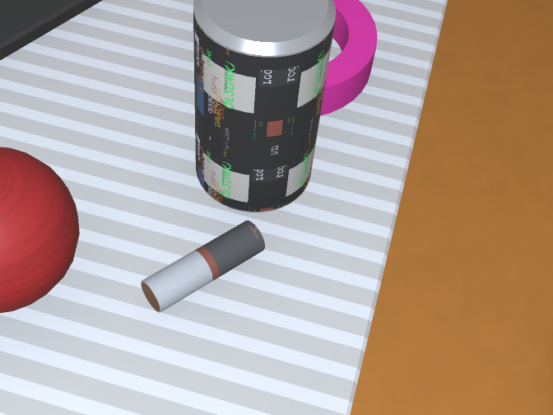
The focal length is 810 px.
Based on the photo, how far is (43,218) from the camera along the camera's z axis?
1.195ft

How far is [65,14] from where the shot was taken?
529 mm

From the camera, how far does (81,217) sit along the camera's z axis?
0.44 metres

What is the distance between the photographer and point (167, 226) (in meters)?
0.44

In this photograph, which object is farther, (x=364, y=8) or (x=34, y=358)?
(x=364, y=8)

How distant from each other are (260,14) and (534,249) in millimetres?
948

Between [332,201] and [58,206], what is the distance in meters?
0.16

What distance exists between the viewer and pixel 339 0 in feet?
1.74

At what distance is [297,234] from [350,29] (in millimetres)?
150

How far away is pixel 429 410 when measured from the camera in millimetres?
1048

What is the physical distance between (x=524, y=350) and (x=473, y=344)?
70mm

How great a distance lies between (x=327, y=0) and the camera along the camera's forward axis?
37.6 centimetres

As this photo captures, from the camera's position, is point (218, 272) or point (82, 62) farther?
point (82, 62)

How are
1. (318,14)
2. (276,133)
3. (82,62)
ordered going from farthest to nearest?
(82,62) > (276,133) > (318,14)

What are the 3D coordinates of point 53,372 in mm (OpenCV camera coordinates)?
(-105, 78, 386)

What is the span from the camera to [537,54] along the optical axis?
4.877 feet

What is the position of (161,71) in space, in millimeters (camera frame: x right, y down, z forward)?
(-72, -86, 514)
